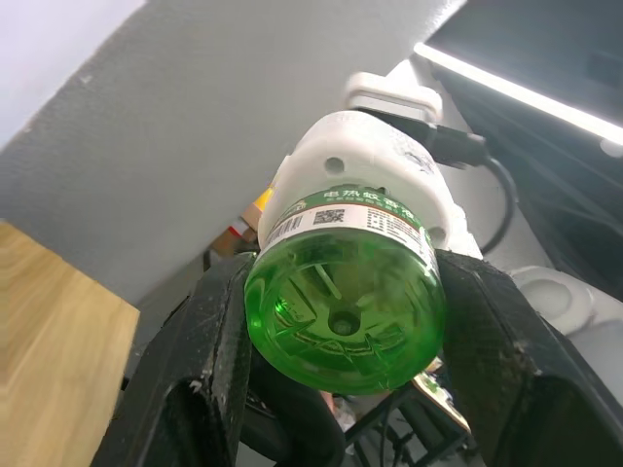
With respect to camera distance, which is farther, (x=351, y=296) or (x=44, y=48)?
(x=44, y=48)

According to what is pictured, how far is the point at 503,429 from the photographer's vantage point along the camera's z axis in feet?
0.208

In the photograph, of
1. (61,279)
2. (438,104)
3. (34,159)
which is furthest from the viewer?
(34,159)

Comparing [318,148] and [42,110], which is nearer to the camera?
[318,148]

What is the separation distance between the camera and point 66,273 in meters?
0.495

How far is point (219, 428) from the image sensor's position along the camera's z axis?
61 mm

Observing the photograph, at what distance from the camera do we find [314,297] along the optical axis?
0.082 metres

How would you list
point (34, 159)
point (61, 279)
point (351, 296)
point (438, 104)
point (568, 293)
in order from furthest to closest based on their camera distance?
1. point (34, 159)
2. point (61, 279)
3. point (568, 293)
4. point (438, 104)
5. point (351, 296)

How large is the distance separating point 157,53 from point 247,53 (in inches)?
5.77

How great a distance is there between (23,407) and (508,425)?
396mm

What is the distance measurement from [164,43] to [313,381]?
2.149 ft

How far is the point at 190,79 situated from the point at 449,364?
67.4 cm

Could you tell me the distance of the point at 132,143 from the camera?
0.666 metres

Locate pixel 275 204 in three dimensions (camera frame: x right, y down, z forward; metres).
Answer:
(-0.011, -0.008, 0.120)

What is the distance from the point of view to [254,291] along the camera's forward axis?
8.1cm

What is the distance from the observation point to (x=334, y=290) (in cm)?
8.1

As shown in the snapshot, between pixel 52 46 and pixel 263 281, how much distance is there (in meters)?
0.601

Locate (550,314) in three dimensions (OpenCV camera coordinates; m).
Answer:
(0.163, 0.057, 0.261)

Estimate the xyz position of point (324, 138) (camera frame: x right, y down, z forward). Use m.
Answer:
(0.004, -0.026, 0.108)

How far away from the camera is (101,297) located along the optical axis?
0.514m

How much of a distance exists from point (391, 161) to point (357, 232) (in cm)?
4.0

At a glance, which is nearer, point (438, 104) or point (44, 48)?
point (438, 104)

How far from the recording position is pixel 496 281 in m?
0.075
